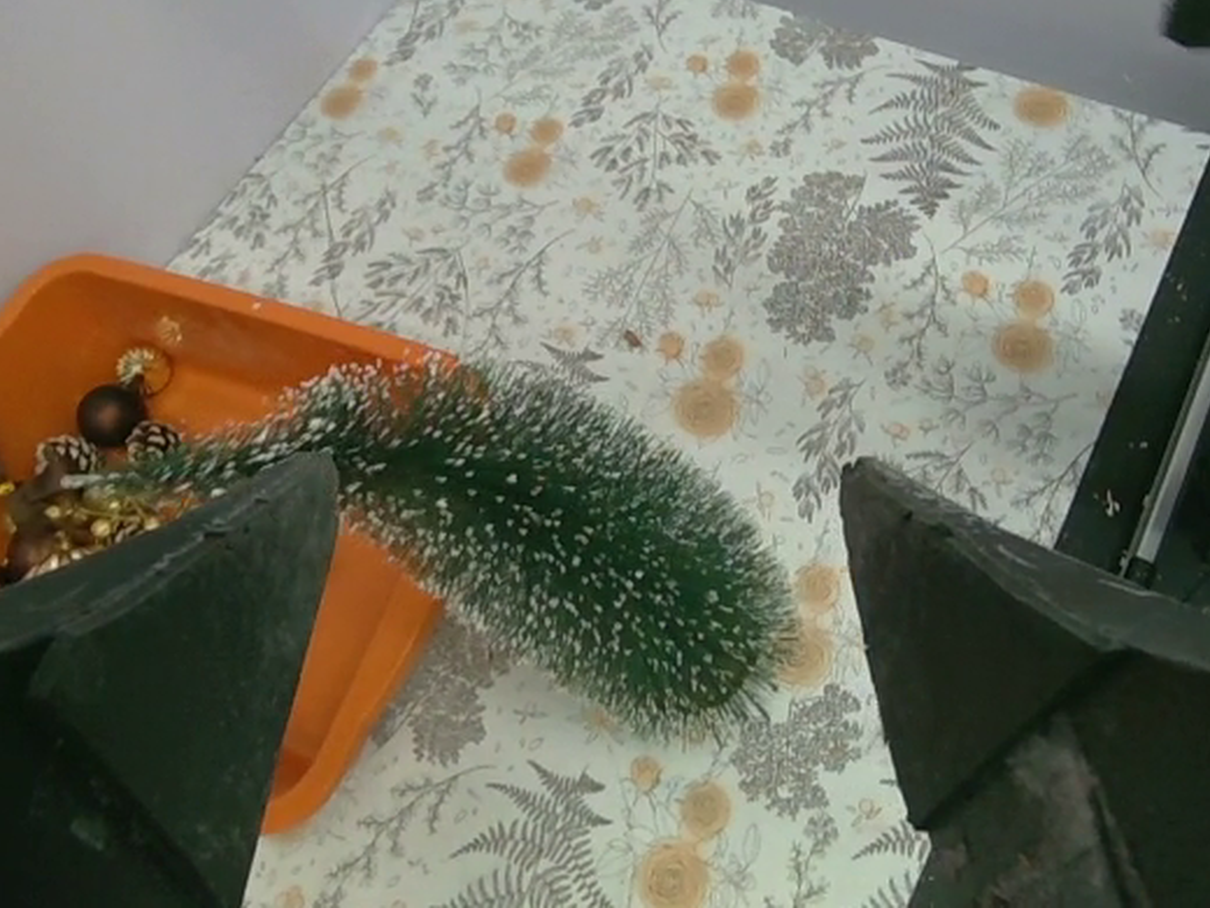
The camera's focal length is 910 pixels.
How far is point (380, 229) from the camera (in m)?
0.75
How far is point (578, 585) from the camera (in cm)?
31.1
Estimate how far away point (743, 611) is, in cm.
38.9
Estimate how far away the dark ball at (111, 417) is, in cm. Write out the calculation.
Actual size ≈ 4.4 cm
Edges: (111, 385), (111, 445)
Size in the image = 445 - 385 = 60 px
Distance = focal length · actual size / size in the image = 910 · 4.4 / 60 = 66.7 cm
